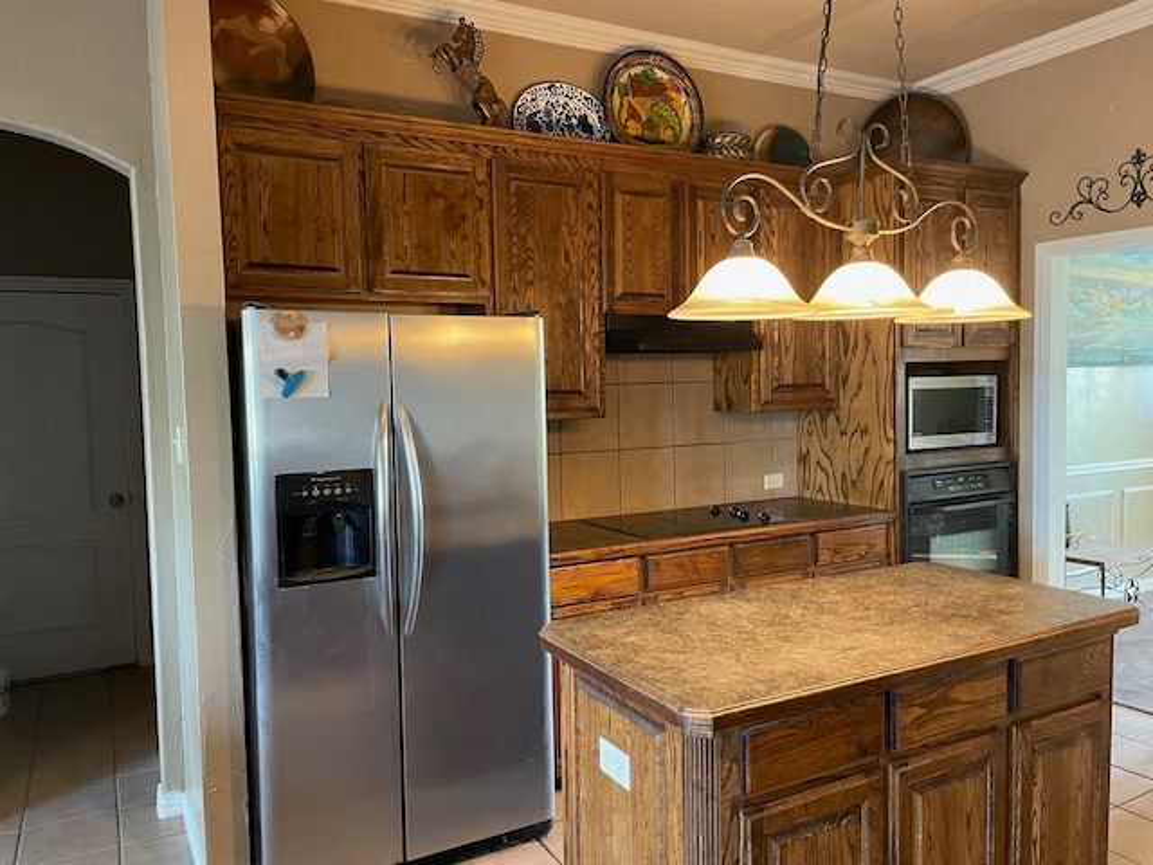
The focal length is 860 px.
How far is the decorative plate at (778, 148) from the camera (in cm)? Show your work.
Edge pixels: (753, 147), (810, 147)
Physical span ≈ 26.1 cm
Span in the image = 810 − 753 = 57 px
Depth = focal length × physical span / span in the image = 860 × 26.1 / 57 = 393.8 cm
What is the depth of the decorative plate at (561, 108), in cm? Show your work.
Edge pixels: (511, 108), (607, 120)
Physical span ≈ 38.6 cm
Span in the image = √((607 − 511)² + (120 − 108)²) = 97 px
Depth = focal length × physical span / span in the image = 860 × 38.6 / 97 = 342.2 cm
